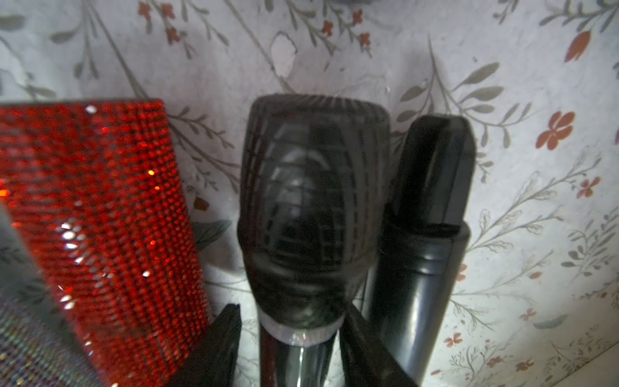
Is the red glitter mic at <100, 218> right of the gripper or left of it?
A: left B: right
A
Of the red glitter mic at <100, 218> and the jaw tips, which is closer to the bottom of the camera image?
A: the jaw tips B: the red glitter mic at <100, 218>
A
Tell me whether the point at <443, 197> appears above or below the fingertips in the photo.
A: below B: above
B
